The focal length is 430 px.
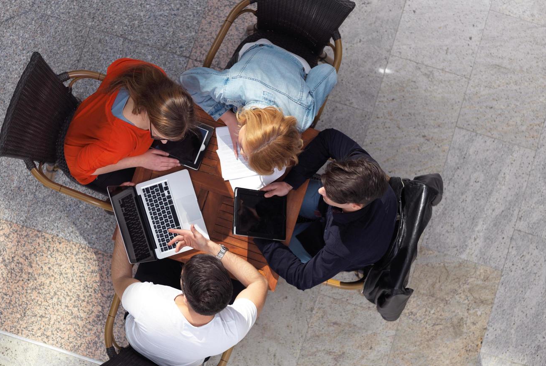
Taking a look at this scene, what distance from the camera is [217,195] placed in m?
1.96

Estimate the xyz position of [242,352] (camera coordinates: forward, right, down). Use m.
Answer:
(2.67, -0.19, 1.04)

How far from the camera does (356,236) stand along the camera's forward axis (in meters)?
1.77

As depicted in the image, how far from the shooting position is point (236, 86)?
1.81 metres

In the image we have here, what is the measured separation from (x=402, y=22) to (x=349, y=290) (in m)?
1.73

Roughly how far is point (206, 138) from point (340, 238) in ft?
2.40

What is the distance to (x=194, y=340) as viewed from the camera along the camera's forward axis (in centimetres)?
177

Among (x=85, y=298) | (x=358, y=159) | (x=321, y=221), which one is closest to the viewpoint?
(x=358, y=159)

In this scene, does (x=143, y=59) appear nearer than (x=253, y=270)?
No

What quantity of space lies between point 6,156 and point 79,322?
1.34 m

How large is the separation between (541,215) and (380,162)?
1.06m

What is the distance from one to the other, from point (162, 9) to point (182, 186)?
1.40 metres

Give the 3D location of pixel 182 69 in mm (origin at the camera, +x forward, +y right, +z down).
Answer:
(2715, -568, -709)

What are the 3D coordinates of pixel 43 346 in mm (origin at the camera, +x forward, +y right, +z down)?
(2629, -1384, 989)

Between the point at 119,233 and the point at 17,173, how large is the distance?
3.82 ft

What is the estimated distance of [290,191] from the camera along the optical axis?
6.49 ft

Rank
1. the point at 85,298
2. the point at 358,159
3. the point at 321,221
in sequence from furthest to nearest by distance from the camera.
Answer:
1. the point at 85,298
2. the point at 321,221
3. the point at 358,159

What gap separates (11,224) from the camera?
105 inches

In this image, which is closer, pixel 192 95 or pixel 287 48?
pixel 192 95

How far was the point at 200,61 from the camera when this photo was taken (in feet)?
8.97

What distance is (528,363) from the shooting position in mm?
2702

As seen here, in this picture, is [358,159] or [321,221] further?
[321,221]

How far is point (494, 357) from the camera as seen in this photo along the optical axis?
8.86 feet
